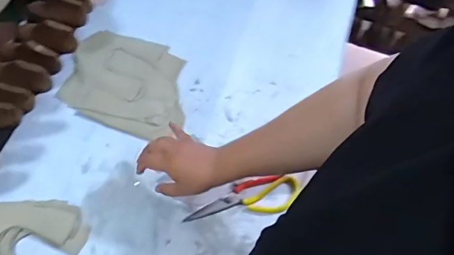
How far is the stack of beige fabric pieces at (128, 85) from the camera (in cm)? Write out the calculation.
Edges: (66, 79), (184, 122)
Physical size ≈ 25.4 cm
Size in pixels = √((184 − 66)² + (122 − 79)²) = 126 px
Focal length ≈ 400 px
Depth = focal length × physical size ÷ size in pixels = 400 × 25.4 ÷ 126 = 80.6 cm
